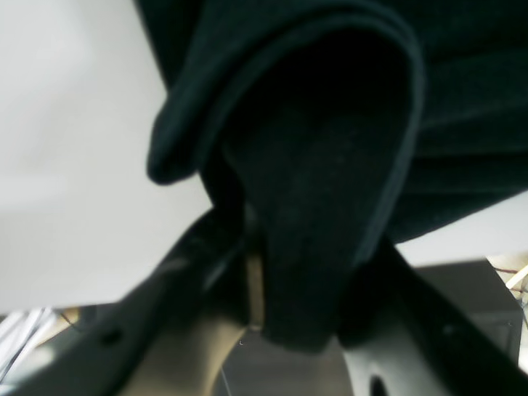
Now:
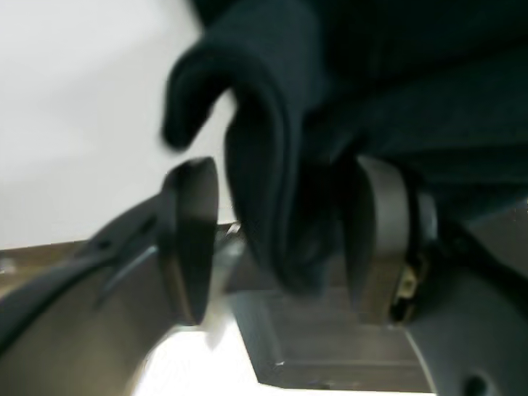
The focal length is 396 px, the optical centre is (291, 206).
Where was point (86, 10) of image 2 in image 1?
[21, 65]
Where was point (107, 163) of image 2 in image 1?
[42, 223]
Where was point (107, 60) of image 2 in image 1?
[44, 117]
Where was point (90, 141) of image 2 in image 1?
[23, 200]
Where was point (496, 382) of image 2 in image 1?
on the gripper
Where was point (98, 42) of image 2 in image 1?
[34, 98]
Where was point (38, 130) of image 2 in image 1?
out of view
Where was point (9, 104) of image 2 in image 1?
out of view
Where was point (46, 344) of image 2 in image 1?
on the gripper
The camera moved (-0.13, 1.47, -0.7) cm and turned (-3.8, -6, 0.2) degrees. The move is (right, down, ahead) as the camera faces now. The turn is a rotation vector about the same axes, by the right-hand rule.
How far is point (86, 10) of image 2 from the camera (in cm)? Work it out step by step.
Match in image 1: (21, 65)
Lens distortion: small
Corrected for the turn = (21, 65) rotated by (3.8, 6, -0.2) degrees = (72, 45)
Shift in y = 45 - 10 = 35 px
Pixels from centre = 45 - 206 = -161 px
Depth = (focal length * move down - pixels from centre * move ahead) / shift = (396 * 1.47 - (-161) * (-0.7)) / 35 = (582.12 - 112.7) / 35 = 469.42 / 35 = 13.4 cm
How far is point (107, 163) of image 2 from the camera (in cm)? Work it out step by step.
Match in image 1: (42, 223)
Lens distortion: small
Corrected for the turn = (42, 223) rotated by (3.8, 6, -0.2) degrees = (97, 197)
Shift in y = 197 - 163 = 34 px
Pixels from centre = 197 - 206 = -9 px
Depth = (focal length * move down - pixels from centre * move ahead) / shift = (396 * 1.47 - (-9) * (-0.7)) / 34 = (582.12 - 6.3) / 34 = 575.82 / 34 = 16.9 cm
